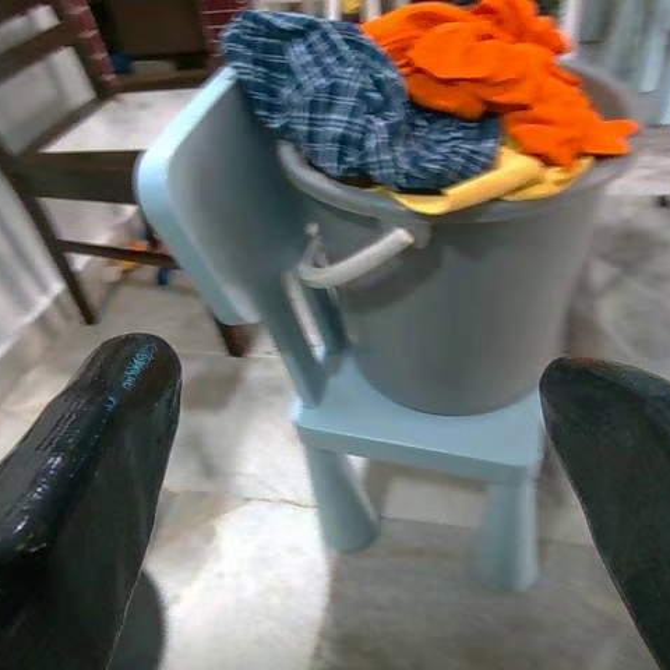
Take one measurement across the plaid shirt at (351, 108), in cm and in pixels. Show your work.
Real span ~ 10.4 cm
Edges: (314, 166), (386, 56)
Span in the image = sqrt((386 - 314)**2 + (166 - 56)**2) = 131 px
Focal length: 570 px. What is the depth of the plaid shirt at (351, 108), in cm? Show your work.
Depth = focal length * real span / span in the image = 570 * 10.4 / 131 = 45.3 cm
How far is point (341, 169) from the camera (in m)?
0.449
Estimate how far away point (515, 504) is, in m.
0.683
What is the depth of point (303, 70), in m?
0.472
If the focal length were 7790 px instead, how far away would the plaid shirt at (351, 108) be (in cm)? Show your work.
Depth = focal length * real span / span in the image = 7790 * 10.4 / 131 = 618.4 cm
